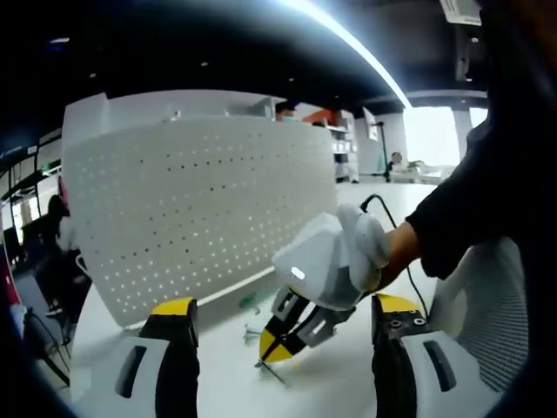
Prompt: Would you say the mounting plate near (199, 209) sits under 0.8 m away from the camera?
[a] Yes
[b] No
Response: [a]

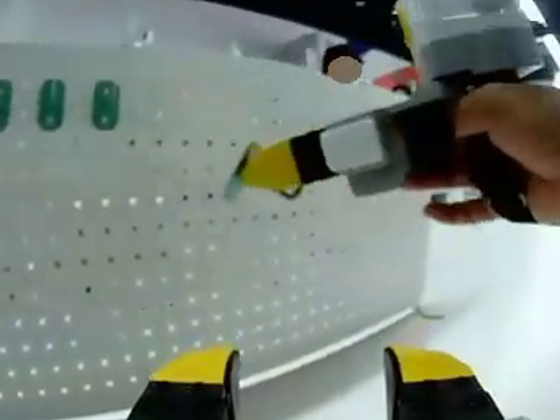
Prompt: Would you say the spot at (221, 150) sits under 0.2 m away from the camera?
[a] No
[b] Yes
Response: [a]

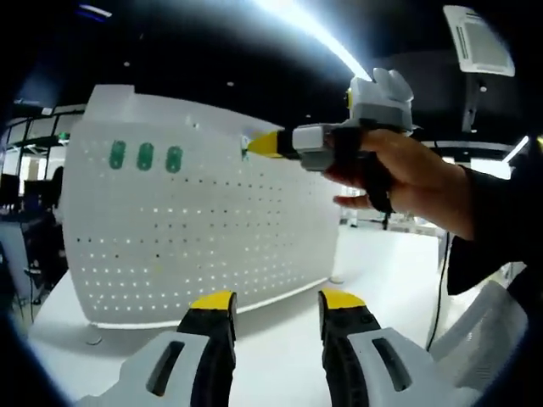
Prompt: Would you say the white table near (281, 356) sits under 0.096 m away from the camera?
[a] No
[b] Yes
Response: [a]

